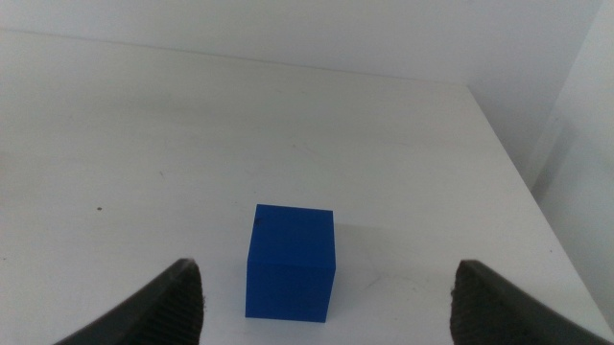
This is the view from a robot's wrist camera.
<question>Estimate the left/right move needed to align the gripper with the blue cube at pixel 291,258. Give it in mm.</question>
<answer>14 mm to the left</answer>
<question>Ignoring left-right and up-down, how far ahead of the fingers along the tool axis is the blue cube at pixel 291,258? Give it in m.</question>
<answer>Approx. 0.109 m</answer>
